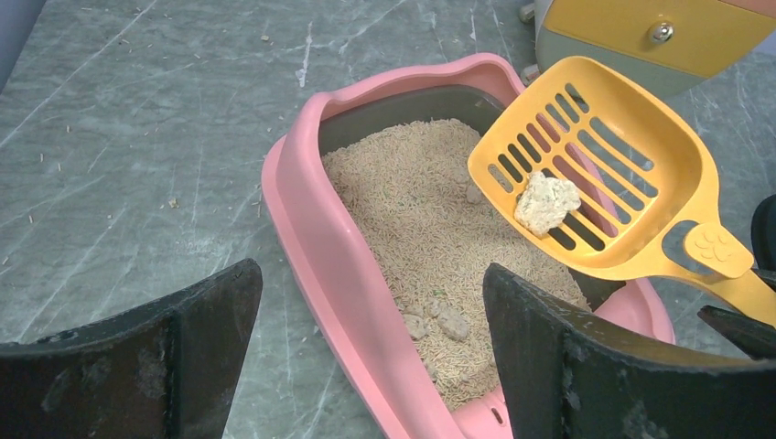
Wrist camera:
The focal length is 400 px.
Operator: remaining gripper advance to the yellow slotted scoop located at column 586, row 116?
Robot: 4.6 inches
Operator: The yellow slotted scoop - right of the hand or not? Return a boolean.
Robot: true
